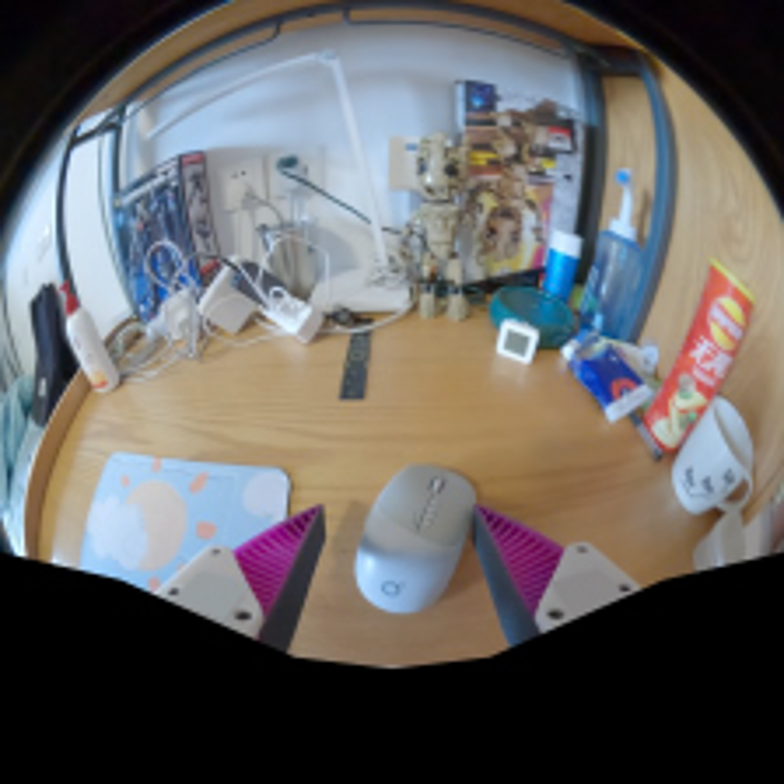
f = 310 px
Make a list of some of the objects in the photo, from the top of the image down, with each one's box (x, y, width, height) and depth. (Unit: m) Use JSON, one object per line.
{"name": "white desk lamp", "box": [147, 49, 263, 263], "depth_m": 0.422}
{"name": "robot figurine", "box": [399, 133, 67, 154], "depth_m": 0.366}
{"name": "teal bowl", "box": [490, 287, 88, 63], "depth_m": 0.360}
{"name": "white power strip", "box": [259, 294, 63, 49], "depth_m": 0.348}
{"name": "small white digital clock", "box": [497, 318, 42, 46], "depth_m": 0.327}
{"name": "blue toothpaste tube", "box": [564, 332, 90, 92], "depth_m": 0.307}
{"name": "white computer mouse", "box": [354, 466, 122, 146], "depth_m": 0.170}
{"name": "white power strip", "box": [154, 546, 108, 91], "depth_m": 0.069}

